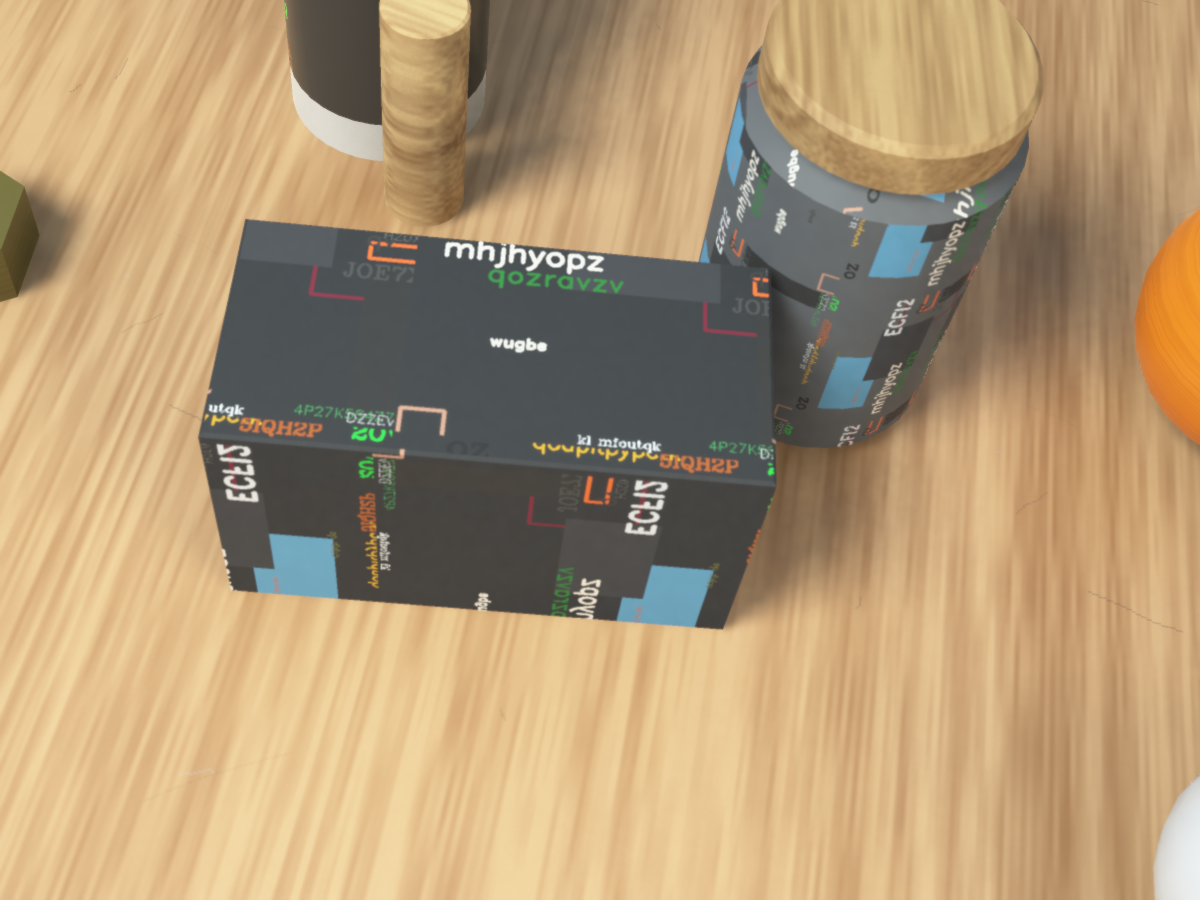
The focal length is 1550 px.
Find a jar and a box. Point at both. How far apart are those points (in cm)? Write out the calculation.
Jar: at (870, 192), depth ≈ 33.6 cm
Box: at (490, 425), depth ≈ 32.9 cm
Difference in the image plane ≈ 9.7 cm
Depth difference = 33.6 − 32.9 = 0.7 cm
Total distance = √(difference in the image plane² + depth difference²) = √(9.7² + 0.7²) = 9.7 cm
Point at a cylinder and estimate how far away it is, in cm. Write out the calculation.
Location: (424, 107)
Opposite edges: (382, 113), (466, 113)
Size in the image = 466 − 382 = 84 px
Actual size ≈ 2.2 cm
Distance = focal length × actual size ÷ size in the image = 1550 × 2.2 ÷ 84 = 40.6 cm
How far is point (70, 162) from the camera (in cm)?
44.8
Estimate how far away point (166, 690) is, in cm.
36.4
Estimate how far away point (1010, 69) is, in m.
0.34
